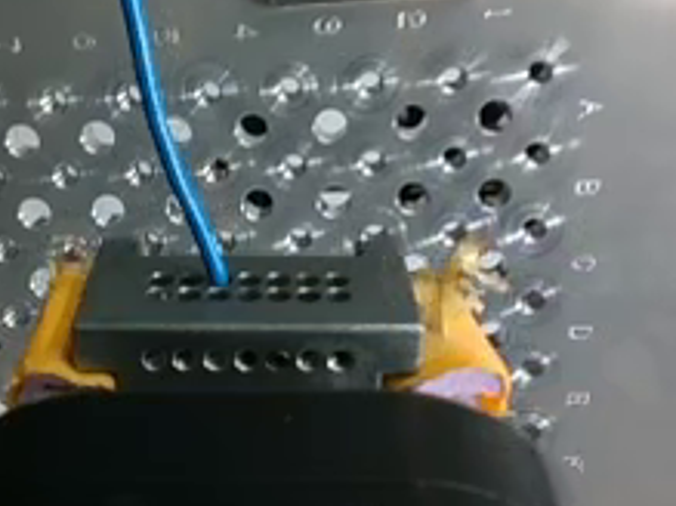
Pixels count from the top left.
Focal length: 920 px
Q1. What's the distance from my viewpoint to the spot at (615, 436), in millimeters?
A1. 265 mm

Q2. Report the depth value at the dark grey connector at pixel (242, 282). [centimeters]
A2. 12.1 cm

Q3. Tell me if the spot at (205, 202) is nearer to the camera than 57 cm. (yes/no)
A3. yes

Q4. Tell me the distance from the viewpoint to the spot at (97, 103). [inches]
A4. 9.1 in

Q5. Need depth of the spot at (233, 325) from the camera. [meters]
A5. 0.112 m

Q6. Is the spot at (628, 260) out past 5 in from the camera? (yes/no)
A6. yes

